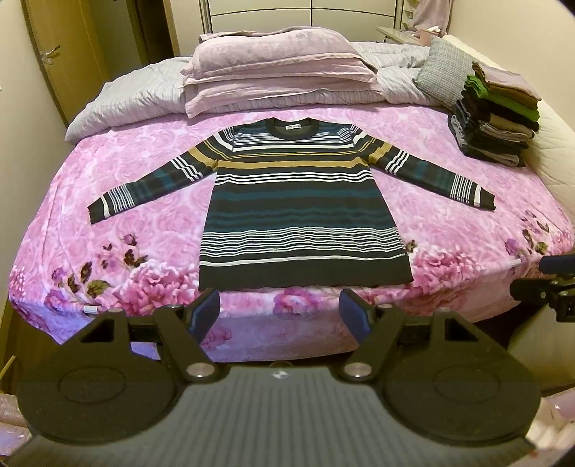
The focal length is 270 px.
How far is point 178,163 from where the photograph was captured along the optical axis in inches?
31.06

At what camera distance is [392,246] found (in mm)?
558

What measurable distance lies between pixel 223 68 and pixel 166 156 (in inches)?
15.25

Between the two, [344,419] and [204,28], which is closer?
[344,419]

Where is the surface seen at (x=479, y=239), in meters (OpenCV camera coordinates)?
(0.525, 0.030, 0.558)

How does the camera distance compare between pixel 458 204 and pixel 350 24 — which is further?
pixel 350 24

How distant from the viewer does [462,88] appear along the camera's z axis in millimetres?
832

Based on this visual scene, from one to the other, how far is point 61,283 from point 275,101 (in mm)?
947

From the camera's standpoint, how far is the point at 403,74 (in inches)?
38.48

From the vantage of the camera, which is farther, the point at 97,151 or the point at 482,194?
the point at 97,151

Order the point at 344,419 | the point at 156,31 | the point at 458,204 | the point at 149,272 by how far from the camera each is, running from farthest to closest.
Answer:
the point at 156,31
the point at 458,204
the point at 149,272
the point at 344,419

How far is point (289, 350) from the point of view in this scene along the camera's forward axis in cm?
64.1

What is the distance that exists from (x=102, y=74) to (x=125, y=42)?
119.3 cm

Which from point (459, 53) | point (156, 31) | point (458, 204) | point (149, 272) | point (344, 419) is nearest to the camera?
point (344, 419)

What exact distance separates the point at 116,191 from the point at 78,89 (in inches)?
68.45

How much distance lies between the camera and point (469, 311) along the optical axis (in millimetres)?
627

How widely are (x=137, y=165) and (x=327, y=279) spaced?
72.5cm

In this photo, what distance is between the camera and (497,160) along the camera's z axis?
756mm

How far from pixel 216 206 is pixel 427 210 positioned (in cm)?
55.1

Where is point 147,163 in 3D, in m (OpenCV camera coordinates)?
(-0.450, -0.221, 0.817)

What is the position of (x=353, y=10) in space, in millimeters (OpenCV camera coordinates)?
(659, -1951, 1734)

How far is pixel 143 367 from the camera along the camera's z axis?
0.06 metres

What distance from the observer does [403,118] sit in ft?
3.09
